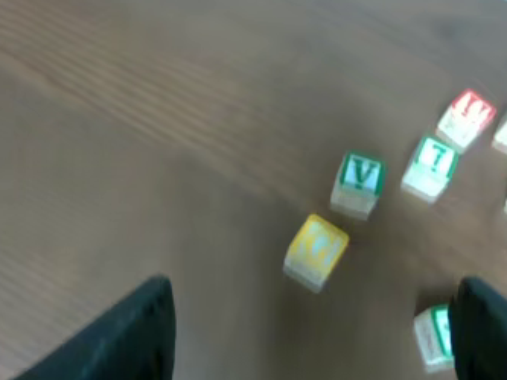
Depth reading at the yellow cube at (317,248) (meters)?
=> About 0.313m
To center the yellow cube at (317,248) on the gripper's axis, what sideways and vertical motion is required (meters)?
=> 0.005m right and 0.132m down
